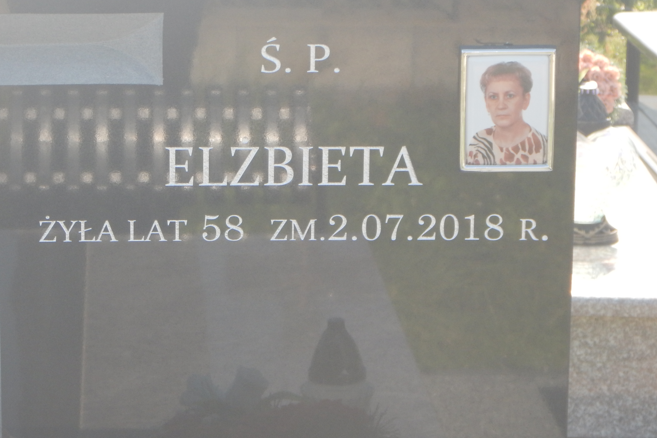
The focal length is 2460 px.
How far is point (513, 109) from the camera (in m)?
2.60
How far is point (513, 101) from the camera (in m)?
2.60
